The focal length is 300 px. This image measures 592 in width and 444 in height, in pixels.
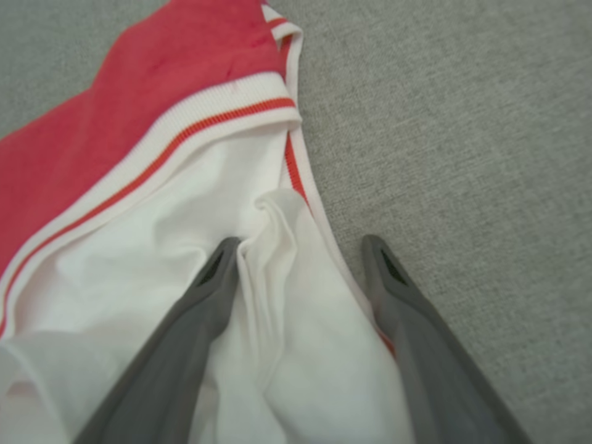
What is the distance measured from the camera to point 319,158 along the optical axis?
10.1cm

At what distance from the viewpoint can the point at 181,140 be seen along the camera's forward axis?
3.69 inches

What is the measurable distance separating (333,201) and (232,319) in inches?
1.86

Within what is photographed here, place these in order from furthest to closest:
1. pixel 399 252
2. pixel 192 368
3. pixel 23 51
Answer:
pixel 23 51 → pixel 399 252 → pixel 192 368

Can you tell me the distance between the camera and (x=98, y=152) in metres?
0.104

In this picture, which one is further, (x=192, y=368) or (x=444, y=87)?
(x=444, y=87)

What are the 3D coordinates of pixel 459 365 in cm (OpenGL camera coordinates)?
(3.3, -2.9, -6.2)

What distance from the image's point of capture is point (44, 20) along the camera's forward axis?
0.464ft

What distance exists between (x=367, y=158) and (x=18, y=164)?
135 millimetres

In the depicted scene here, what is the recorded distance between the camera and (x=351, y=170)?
0.098 meters

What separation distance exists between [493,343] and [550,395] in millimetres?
19

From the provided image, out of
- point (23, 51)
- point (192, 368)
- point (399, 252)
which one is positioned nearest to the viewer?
point (192, 368)

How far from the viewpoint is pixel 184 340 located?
69 mm

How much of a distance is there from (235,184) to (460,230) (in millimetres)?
69

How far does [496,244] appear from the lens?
87mm

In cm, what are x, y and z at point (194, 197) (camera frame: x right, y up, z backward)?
(-3.1, 0.8, -9.2)

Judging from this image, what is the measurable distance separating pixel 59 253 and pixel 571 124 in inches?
6.72

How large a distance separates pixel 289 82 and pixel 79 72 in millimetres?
94

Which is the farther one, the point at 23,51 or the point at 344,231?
the point at 23,51

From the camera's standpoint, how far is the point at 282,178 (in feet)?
0.327

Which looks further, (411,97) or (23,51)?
(23,51)

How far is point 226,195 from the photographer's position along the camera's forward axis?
0.314 feet

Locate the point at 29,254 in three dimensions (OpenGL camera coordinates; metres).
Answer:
(-0.093, -0.011, -0.102)
